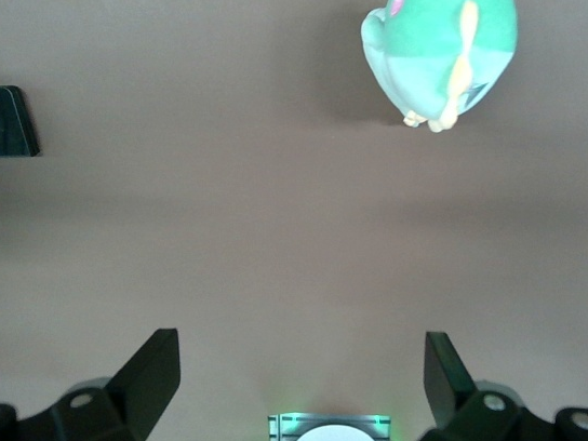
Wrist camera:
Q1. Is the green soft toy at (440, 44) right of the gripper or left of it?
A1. It's right for the green soft toy at (440, 44).

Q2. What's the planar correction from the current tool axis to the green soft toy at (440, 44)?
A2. You'd move 3.6 in right and 5.8 in up.

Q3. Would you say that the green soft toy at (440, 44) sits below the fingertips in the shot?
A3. No.

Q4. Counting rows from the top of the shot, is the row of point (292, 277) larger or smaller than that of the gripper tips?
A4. The row number is smaller for point (292, 277).

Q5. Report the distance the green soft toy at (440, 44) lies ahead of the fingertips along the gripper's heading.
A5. That'd be 6.2 in.

